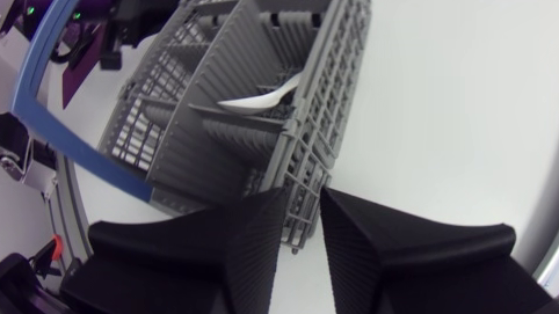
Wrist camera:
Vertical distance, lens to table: 0.22 m
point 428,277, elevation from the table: 0.17 m
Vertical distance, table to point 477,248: 0.17 m
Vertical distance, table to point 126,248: 0.19 m
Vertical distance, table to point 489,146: 0.00 m
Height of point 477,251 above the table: 0.17 m
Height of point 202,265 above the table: 0.18 m
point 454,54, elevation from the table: 0.00 m
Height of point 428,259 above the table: 0.17 m
